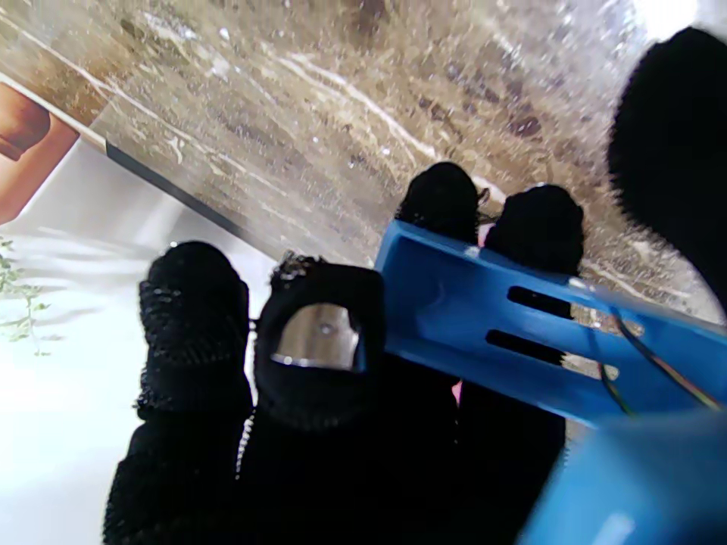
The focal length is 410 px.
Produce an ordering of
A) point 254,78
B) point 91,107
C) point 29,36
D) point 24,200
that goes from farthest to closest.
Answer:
point 24,200
point 91,107
point 29,36
point 254,78

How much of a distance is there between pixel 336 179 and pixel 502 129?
5.20 inches

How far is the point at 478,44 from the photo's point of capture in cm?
12.1

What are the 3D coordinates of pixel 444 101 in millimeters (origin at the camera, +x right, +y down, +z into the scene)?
(30, -63, 150)

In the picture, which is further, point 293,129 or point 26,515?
point 26,515

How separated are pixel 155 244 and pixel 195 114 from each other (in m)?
0.349

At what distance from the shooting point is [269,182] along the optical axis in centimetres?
33.4

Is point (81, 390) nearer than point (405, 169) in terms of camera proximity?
No

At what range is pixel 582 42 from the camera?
0.343 feet

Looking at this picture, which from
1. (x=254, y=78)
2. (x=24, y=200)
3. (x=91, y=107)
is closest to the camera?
(x=254, y=78)

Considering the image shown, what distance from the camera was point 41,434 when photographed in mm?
524

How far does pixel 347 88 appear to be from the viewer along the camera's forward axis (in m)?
0.172

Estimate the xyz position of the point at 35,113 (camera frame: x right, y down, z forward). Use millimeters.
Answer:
(-388, -188, 507)

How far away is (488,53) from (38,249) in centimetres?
58.9

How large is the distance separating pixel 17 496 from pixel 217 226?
405 millimetres

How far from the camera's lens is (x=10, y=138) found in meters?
0.500

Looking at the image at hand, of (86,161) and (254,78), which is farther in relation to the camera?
(86,161)

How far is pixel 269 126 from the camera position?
243mm

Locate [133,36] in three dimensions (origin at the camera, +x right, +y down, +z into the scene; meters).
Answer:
(-0.122, -0.126, 0.226)

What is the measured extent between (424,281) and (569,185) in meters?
0.094

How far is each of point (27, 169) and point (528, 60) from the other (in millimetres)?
597

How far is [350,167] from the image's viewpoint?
23.6 cm

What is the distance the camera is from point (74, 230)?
21.18 inches
